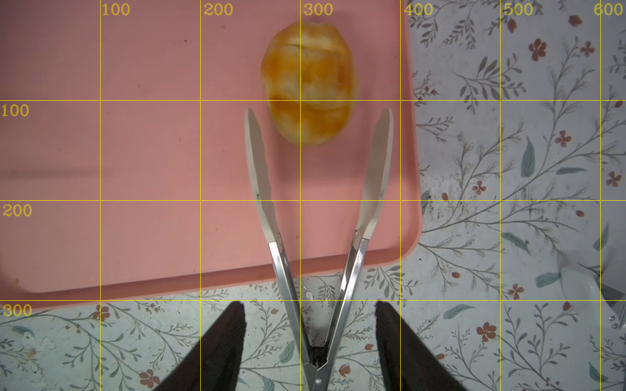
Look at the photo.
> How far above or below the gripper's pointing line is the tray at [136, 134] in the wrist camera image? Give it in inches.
up: 1.7 inches
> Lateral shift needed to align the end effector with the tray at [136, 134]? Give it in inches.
left: 5.9 inches
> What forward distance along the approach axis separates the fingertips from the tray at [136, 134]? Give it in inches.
5.1 inches
